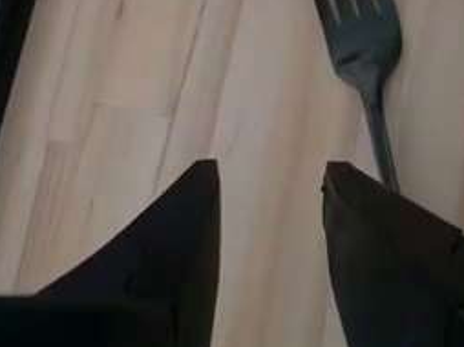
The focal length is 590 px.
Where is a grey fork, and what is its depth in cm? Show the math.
Location: (358, 48)
Edge pixels: (327, 48), (401, 28)
Size in pixels = sqrt((401 - 327)^2 + (48 - 28)^2) = 77 px
Actual size ≈ 2.5 cm
Depth = focal length * actual size / size in pixels = 590 * 2.5 / 77 = 19.2 cm
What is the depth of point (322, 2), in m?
0.207
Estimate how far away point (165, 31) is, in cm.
25.0
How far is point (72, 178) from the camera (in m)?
0.262
